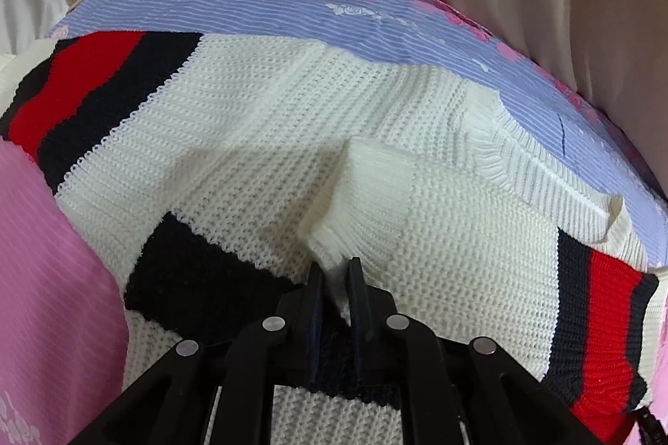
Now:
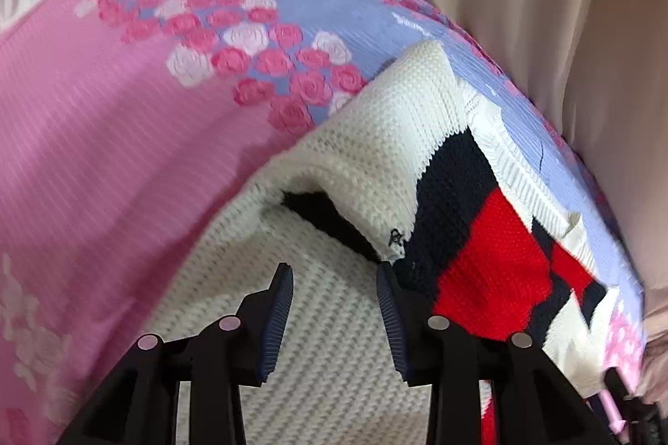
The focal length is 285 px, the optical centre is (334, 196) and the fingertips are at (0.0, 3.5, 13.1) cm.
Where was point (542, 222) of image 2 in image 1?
[576, 230]
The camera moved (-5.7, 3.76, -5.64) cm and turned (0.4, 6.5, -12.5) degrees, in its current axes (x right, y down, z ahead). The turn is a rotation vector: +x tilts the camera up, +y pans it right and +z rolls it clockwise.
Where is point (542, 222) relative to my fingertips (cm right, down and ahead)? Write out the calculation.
In image 1: (576, 230)
Lens distortion: too large to triangulate
Depth ≈ 23.2 cm
Right of the camera ≈ 21.1 cm
Down from the camera ≈ 2.6 cm
From the fingertips = (right, down, depth) − fingertips = (21.1, 2.6, 23.2) − (0.0, 3.5, 13.1) = (21.1, -0.9, 10.1) cm
If I closed now, would that point be between the fingertips? no
